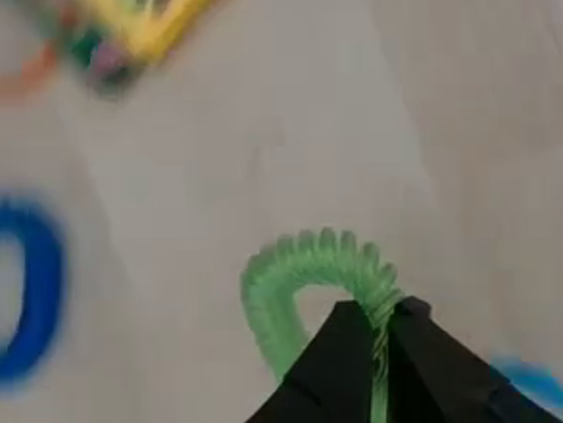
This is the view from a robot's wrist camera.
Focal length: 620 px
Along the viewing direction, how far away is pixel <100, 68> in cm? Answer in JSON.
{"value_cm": 17.8}
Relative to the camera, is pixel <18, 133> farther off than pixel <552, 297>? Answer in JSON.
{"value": true}
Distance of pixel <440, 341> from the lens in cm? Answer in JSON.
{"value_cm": 8.7}
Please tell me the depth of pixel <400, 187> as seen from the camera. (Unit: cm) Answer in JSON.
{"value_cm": 16.1}
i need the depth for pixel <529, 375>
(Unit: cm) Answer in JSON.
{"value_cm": 15.4}
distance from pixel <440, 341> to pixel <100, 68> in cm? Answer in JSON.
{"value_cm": 13.1}
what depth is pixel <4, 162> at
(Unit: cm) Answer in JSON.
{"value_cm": 18.4}
